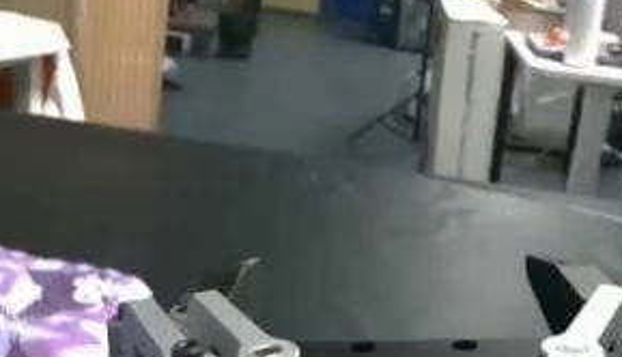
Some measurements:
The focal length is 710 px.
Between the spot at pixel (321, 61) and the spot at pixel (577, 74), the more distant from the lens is the spot at pixel (321, 61).
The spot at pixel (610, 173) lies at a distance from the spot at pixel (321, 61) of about 2.58 metres.
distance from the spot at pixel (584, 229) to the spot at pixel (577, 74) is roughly 0.83 metres
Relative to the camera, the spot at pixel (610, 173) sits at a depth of 3.41 metres.
